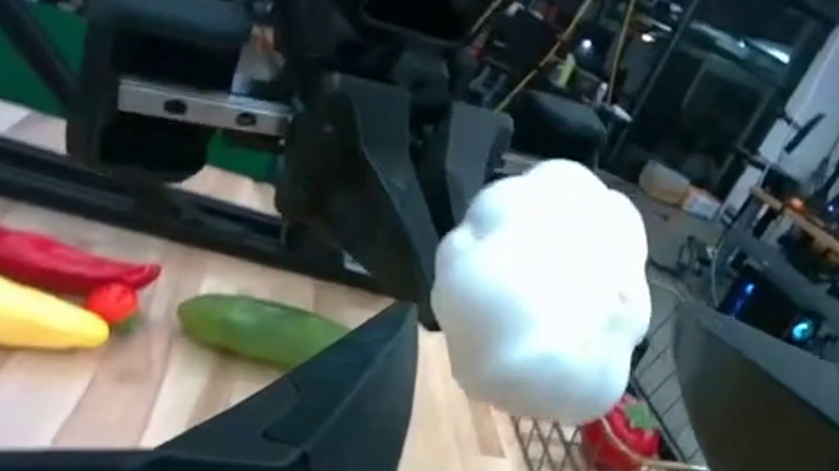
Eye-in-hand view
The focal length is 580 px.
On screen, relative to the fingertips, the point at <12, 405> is lower.
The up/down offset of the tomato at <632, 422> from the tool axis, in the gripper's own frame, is 10.7 inches down.
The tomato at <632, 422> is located 16.8 inches from the end effector's fingertips.
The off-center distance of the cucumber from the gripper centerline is 7.6 inches to the left.
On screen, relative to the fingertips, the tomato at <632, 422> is lower.
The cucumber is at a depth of 17.3 inches.
